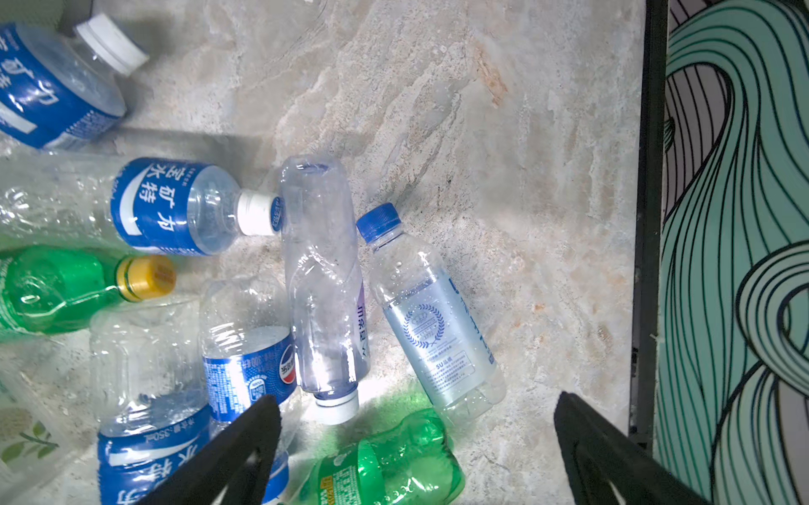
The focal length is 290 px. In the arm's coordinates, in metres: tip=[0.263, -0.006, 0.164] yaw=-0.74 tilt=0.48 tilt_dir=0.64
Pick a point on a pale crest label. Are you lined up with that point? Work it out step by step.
Pale crest label: pixel (433, 333)
Where the gripper would land: (397, 324)
Offset right in the picture ≈ 0.025 m
Offset up in the picture ≈ -0.005 m
Picture right, in the arm's axes = (cos(yaw), sin(yaw)) = (cos(-0.74), sin(-0.74)) = (0.738, -0.674)
Picture up, in the arm's axes = (-sin(yaw), cos(yaw)) = (0.674, 0.738)
Move = offset right × picture right + offset up × picture up = 0.025 × (0.738, -0.674) + (-0.005) × (0.674, 0.738) = (0.015, -0.021) m
New position = tip + move = (0.263, -0.006) + (0.015, -0.021) = (0.278, -0.027) m
Length of the move = √(0.015² + (-0.021)²) = 0.026 m
Lined up (within 0.02 m)? 0.026 ≥ 0.02, so no
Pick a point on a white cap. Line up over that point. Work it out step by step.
White cap: pixel (337, 411)
Where the gripper would land: (397, 324)
Offset right in the picture ≈ -0.045 m
Offset up in the picture ≈ -0.062 m
Picture right, in the arm's axes = (cos(yaw), sin(yaw)) = (cos(-0.74), sin(-0.74)) = (0.738, -0.674)
Picture up, in the arm's axes = (-sin(yaw), cos(yaw)) = (0.674, 0.738)
Move = offset right × picture right + offset up × picture up = -0.045 × (0.738, -0.674) + (-0.062) × (0.674, 0.738) = (-0.075, -0.015) m
New position = tip + move = (0.263, -0.006) + (-0.075, -0.015) = (0.188, -0.021) m
Length of the move = √((-0.075)² + (-0.015)²) = 0.076 m
Lined up to begin with (within 0.02 m)? 0.076 ≥ 0.02, so no
